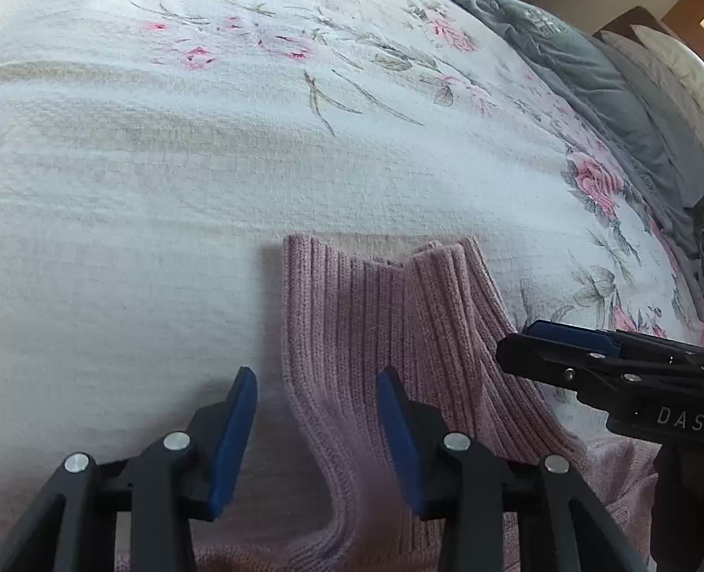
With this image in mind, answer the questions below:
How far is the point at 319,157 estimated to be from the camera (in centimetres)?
17.5

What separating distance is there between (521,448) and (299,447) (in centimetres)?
10.6

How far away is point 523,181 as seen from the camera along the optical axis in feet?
0.854

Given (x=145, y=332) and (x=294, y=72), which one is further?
(x=294, y=72)

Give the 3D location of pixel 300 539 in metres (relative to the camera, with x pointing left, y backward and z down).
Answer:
(0.016, -0.098, 0.090)

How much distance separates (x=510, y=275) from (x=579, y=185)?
0.729 ft

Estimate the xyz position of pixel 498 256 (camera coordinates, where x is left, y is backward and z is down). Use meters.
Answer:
(-0.089, -0.197, -0.018)

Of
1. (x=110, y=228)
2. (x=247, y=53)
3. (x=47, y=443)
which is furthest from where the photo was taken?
(x=247, y=53)

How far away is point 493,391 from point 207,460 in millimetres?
127

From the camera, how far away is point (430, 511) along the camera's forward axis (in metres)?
0.064

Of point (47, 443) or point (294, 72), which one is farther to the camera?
point (294, 72)

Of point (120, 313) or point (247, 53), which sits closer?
point (120, 313)

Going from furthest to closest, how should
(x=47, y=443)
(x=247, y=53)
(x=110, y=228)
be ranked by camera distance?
(x=247, y=53)
(x=110, y=228)
(x=47, y=443)

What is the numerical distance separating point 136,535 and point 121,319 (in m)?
0.083

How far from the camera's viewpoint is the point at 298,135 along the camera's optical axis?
17.4 centimetres

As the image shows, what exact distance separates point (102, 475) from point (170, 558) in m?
0.036

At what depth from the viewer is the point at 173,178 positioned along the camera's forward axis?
0.133m

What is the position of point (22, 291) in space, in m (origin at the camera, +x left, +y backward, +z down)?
(0.119, -0.083, 0.001)

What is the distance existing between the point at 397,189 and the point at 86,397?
0.587ft

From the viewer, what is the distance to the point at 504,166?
26.0 cm

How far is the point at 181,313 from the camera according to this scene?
117 mm

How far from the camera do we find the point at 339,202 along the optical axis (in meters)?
0.168

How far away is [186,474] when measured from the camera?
64 mm
